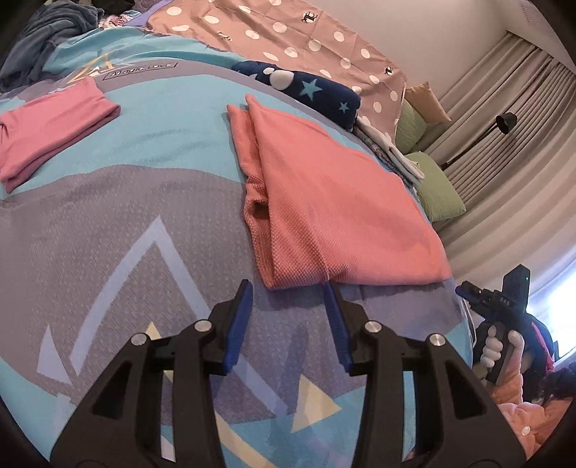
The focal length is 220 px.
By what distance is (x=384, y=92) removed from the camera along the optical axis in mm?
1063

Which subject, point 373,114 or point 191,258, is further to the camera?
point 373,114

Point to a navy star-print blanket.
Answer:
(313, 90)

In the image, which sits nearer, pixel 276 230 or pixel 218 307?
pixel 218 307

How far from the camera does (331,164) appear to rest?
0.26m

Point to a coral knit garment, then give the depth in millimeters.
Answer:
[334,201], 204 millimeters

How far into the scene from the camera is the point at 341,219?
0.19 metres

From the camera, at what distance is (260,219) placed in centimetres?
16.1

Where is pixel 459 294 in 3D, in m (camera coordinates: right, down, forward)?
(0.323, 0.124, 0.312)

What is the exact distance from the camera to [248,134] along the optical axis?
0.698 feet

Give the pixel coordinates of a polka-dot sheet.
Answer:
(288, 32)

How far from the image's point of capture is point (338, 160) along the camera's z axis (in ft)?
0.92

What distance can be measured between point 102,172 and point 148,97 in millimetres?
174

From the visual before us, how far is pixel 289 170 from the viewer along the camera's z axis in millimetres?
186

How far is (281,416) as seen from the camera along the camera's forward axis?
9.0cm

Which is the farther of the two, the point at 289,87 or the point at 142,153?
the point at 289,87

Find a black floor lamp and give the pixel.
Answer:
(504, 122)

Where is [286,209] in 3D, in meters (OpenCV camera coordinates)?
(-0.001, -0.013, 0.154)

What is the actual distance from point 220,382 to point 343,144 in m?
0.41

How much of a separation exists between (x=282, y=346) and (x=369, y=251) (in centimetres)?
11.6

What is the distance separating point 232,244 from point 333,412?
0.13 meters
